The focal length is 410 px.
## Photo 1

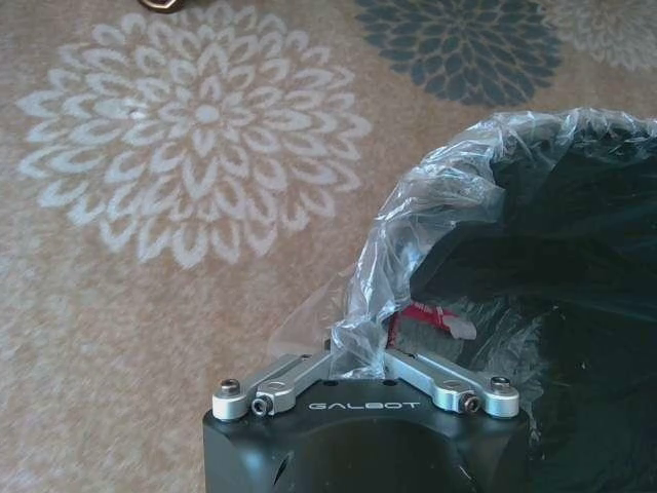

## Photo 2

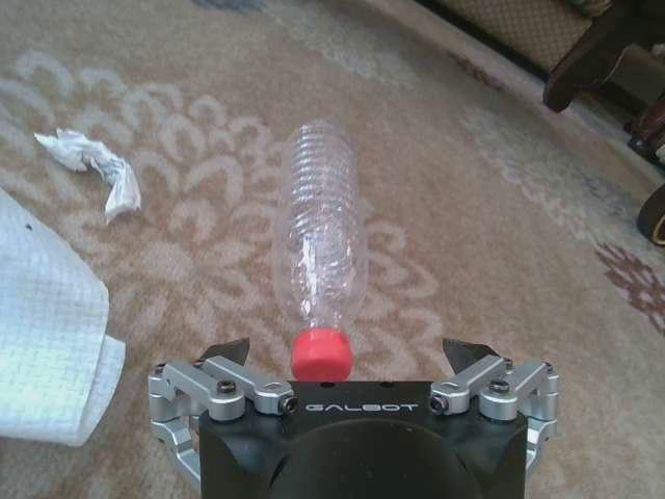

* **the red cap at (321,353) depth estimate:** 0.204 m
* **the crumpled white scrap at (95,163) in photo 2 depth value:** 0.262 m
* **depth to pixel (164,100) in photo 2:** 0.363 m
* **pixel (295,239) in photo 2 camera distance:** 0.255 m
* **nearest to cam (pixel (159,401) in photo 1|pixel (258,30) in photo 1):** pixel (159,401) in photo 1
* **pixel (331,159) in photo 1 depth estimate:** 0.556 m
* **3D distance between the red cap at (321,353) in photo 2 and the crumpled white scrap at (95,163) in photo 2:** 0.192 m
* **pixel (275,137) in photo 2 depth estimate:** 0.407 m
